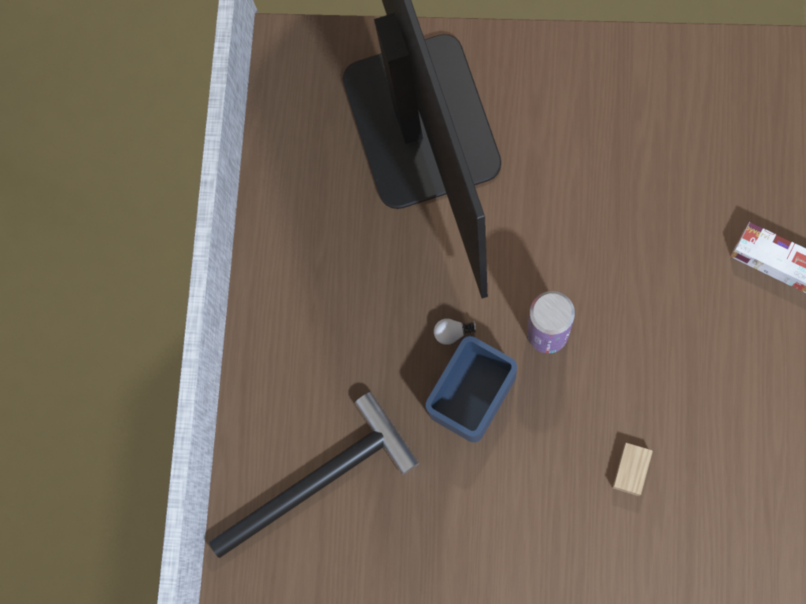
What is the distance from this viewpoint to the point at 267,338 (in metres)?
1.60

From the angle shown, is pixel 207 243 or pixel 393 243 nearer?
pixel 207 243

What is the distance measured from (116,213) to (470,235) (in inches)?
57.25

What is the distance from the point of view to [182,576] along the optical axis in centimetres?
144.3

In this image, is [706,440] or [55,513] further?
[55,513]

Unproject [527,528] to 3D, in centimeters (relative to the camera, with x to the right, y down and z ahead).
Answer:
(15.6, 28.3, 151.9)

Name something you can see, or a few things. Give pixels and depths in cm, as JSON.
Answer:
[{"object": "monitor", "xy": [405, 134], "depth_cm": 160.0}, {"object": "bulb", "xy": [452, 330], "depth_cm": 155.0}]

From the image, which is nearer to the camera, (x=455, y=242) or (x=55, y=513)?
(x=455, y=242)

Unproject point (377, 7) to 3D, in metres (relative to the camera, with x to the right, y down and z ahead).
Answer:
(-0.056, -0.648, 2.667)

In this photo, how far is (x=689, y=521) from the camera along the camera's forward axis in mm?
1506

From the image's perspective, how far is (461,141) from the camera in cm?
162.7

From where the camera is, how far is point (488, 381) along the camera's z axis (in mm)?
1560

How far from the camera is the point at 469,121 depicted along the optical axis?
1633 mm

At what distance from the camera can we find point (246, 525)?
4.990 ft

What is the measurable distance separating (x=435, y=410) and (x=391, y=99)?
44.3 centimetres

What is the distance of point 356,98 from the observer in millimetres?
1652

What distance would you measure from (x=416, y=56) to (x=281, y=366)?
1.630ft

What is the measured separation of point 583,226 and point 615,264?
0.219 feet
